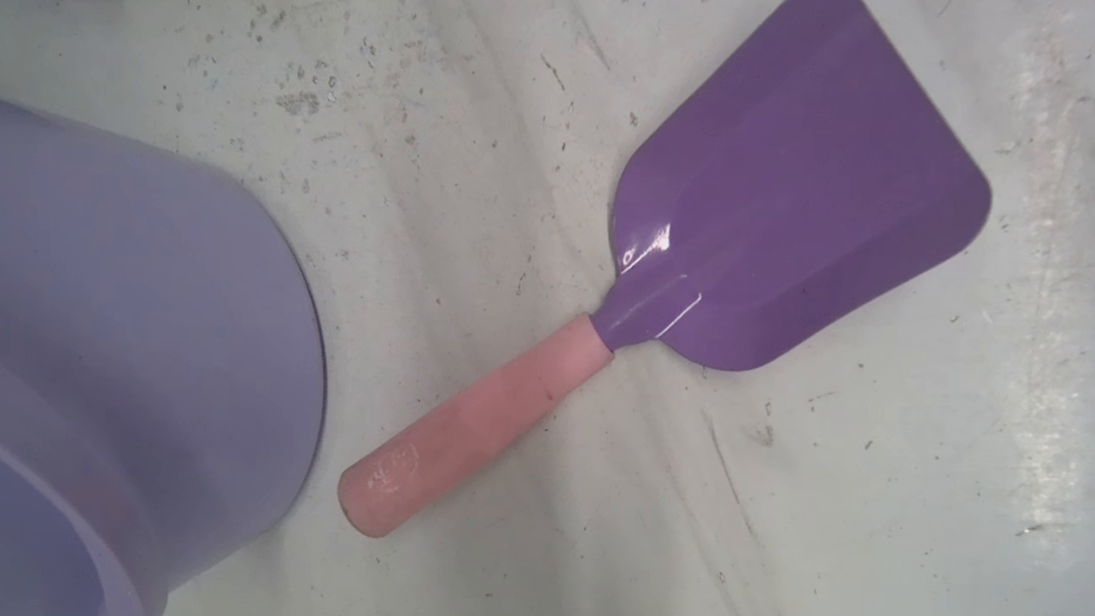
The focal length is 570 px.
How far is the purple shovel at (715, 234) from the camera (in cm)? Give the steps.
Real size ≈ 20.0 cm
Edges: (339, 497), (922, 91)
Apparent size = √((922 − 339)² + (497 − 91)²) = 710 px
Depth = focal length × real size ÷ apparent size = 570 × 20.0 ÷ 710 = 16.1 cm
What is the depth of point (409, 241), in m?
0.20
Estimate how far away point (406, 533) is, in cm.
21.7
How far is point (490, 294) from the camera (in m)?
0.20
